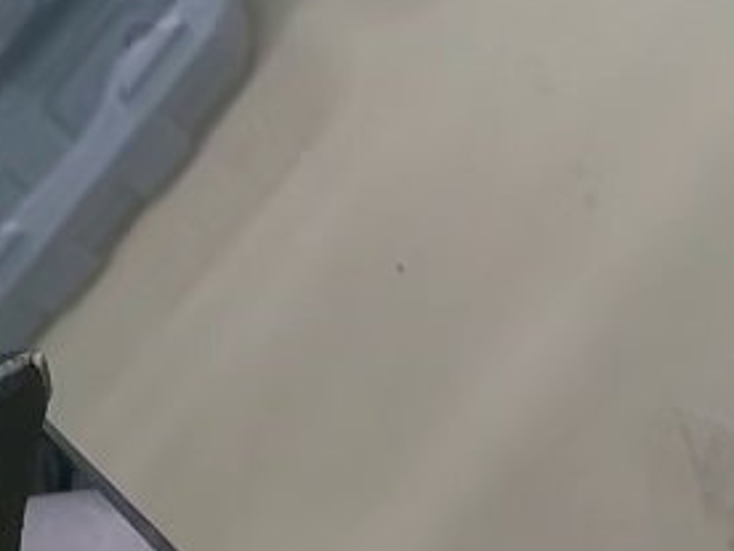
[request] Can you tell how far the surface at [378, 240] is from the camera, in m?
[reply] 0.173 m
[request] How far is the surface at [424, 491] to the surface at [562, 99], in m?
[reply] 0.067 m
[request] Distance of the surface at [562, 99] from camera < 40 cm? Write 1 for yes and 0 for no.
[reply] 1
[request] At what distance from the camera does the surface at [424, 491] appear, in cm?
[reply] 16.2 cm
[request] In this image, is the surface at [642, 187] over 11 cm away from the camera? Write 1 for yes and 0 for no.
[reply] 1
